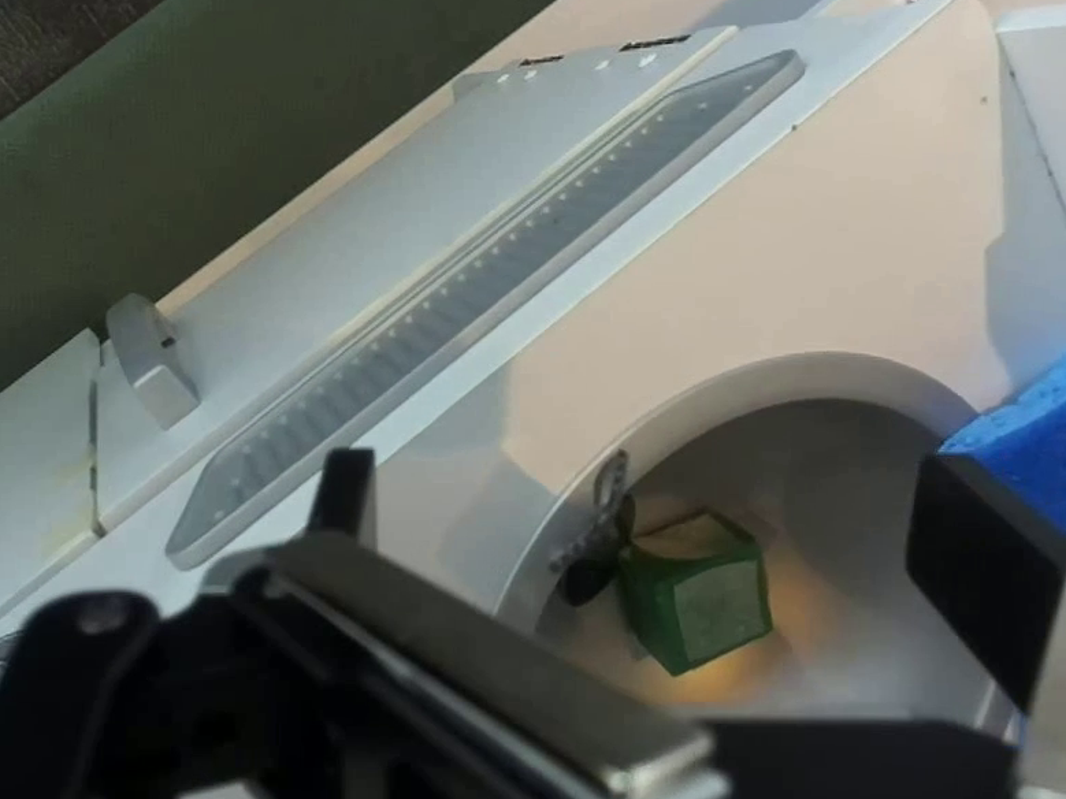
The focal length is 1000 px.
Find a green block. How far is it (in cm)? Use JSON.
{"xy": [694, 588], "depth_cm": 27.6}
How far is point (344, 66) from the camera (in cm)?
59.3
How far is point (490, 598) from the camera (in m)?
0.214
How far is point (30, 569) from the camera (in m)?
0.274
